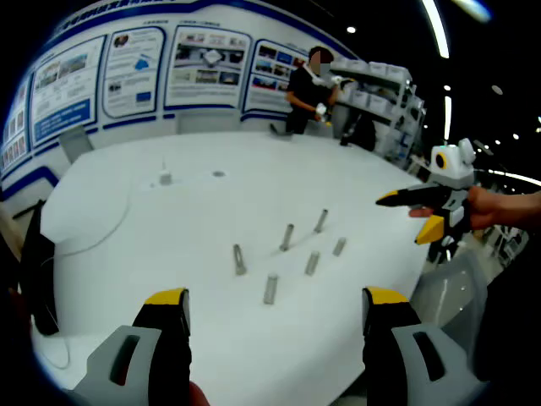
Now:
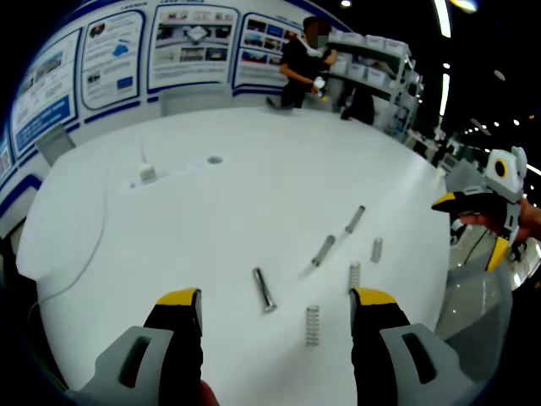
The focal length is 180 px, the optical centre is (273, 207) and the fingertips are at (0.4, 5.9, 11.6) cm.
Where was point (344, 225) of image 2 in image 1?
[313, 226]
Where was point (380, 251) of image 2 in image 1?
[343, 247]
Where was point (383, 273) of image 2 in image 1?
[344, 265]
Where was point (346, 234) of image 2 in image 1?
[314, 233]
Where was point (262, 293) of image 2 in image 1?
[237, 261]
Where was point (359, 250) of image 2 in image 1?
[323, 245]
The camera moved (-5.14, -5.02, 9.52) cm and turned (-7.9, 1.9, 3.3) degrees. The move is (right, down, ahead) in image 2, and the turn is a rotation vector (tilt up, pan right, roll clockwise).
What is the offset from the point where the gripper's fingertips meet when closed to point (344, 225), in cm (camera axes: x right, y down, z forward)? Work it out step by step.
In image 1: (313, 226)
Lens distortion: too large to triangulate
Depth by eye: about 32.0 cm
Right of the camera: about 13.4 cm
Down from the camera: about 3.5 cm
Offset = (right, down, depth) - fingertips = (13.4, 3.5, 32.0) - (0.4, 5.9, 11.6) = (13.0, -2.4, 20.4) cm
Between the fingers? no
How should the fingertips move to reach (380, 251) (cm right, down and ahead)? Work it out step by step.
In image 1: (343, 247)
Lens distortion: too large to triangulate
Depth by eye: about 27.2 cm
Right of the camera: about 19.1 cm
Down from the camera: about 7.9 cm
Offset = (right, down, depth) - fingertips = (19.1, 7.9, 27.2) - (0.4, 5.9, 11.6) = (18.7, 2.0, 15.6) cm
Between the fingers? no
